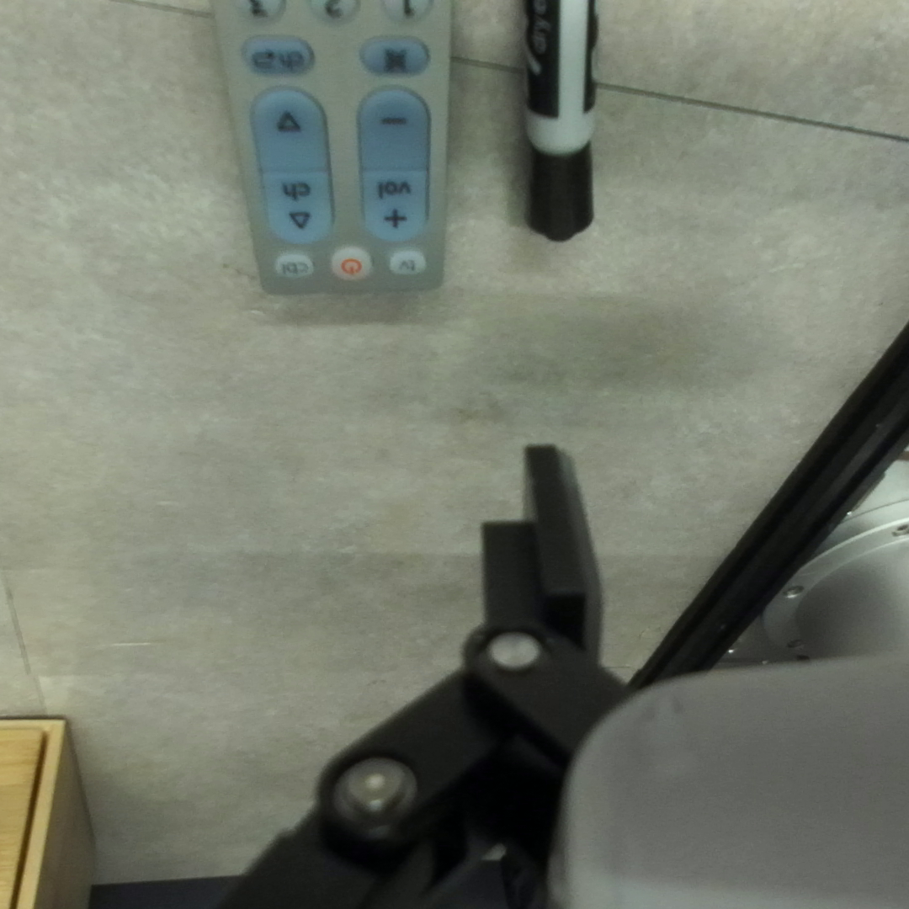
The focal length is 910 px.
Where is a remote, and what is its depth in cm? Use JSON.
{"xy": [336, 61], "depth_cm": 18.6}
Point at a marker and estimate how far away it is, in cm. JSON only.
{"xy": [566, 213], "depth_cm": 22.9}
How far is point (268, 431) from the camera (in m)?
0.302
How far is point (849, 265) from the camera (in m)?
0.277
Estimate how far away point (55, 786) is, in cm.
41.7
